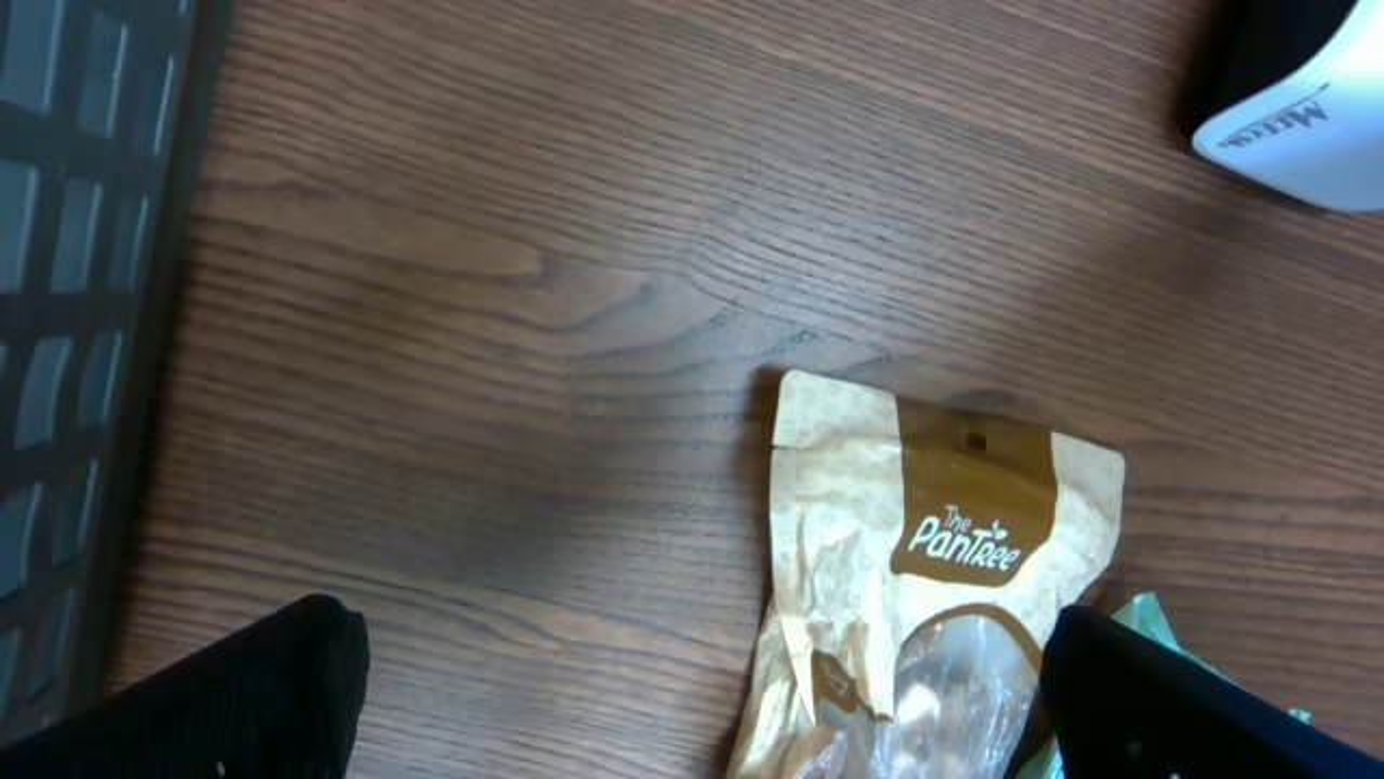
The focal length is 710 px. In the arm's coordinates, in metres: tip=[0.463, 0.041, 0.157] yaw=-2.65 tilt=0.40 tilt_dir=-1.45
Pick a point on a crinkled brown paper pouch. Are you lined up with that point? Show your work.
Crinkled brown paper pouch: pixel (930, 565)
Where the gripper would land: (624, 444)
Error right in the picture: about 0.103 m
Error up in the picture: about -0.038 m
Picture right, in the arm's axes = (cos(yaw), sin(yaw)) = (cos(-2.65), sin(-2.65)) = (-0.882, -0.472)
Picture up, in the arm's axes = (-sin(yaw), cos(yaw)) = (0.472, -0.882)
Move = error right * picture right + error up * picture up = 0.103 * (-0.882, -0.472) + (-0.038) * (0.472, -0.882) = (-0.109, -0.015) m
Goal = tip + move = (0.463, 0.041) + (-0.109, -0.015) = (0.354, 0.026) m
Length of the move = sqrt((-0.109)^2 + (-0.015)^2) = 0.110 m
Lined up (within 0.02 m)? 0.110 >= 0.02, so no
